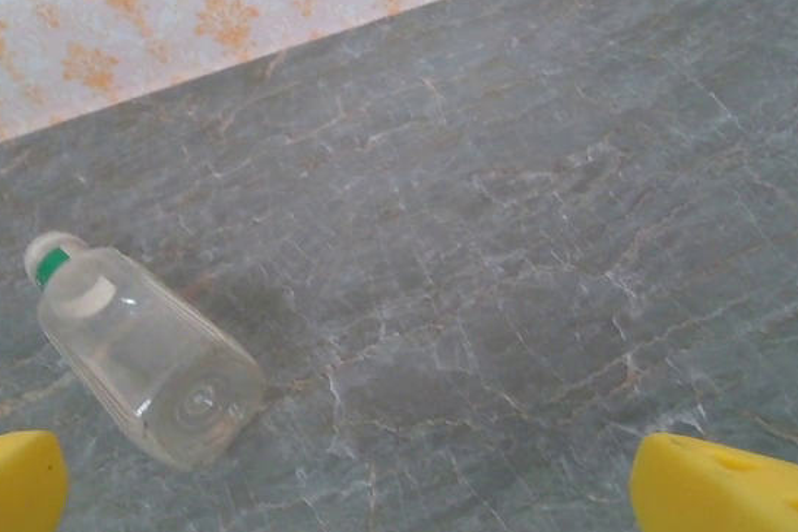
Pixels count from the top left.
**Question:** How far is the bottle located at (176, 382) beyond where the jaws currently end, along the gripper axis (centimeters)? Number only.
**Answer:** 12.2

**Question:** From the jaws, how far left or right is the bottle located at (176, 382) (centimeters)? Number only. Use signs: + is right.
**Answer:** -7.2

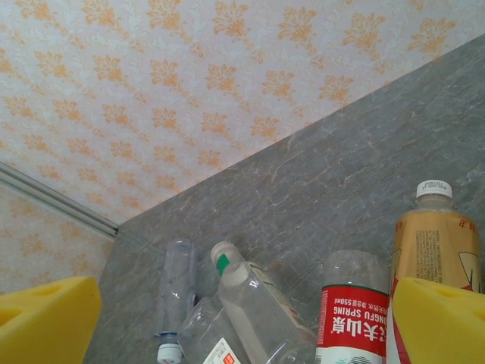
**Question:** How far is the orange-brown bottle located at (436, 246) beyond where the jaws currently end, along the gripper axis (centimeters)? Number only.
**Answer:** 12.0

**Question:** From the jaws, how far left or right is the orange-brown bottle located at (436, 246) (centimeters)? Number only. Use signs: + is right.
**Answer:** 15.3

